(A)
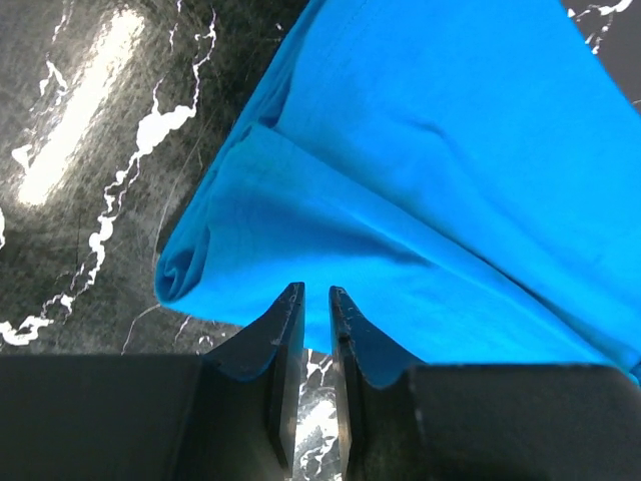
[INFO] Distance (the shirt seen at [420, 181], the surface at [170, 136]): 12.0 centimeters
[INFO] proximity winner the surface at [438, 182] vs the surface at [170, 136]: The surface at [170, 136]
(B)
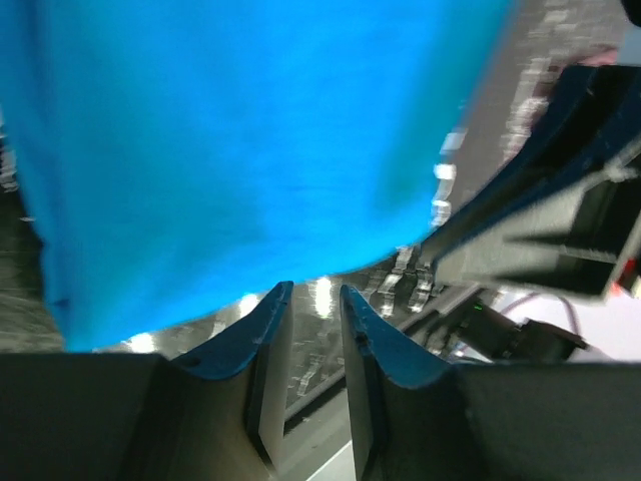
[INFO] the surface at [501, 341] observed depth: 49.8 centimeters
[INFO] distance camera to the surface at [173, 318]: 17.0 centimeters
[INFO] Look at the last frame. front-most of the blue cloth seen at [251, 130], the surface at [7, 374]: The surface at [7, 374]
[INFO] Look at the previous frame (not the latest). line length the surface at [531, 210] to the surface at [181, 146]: 19.3 centimeters
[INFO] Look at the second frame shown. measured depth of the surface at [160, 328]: 16.7 centimeters
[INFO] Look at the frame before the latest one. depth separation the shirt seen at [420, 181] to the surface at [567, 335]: 9.4 centimeters
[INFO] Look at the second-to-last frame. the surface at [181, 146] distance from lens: 16.5 centimeters
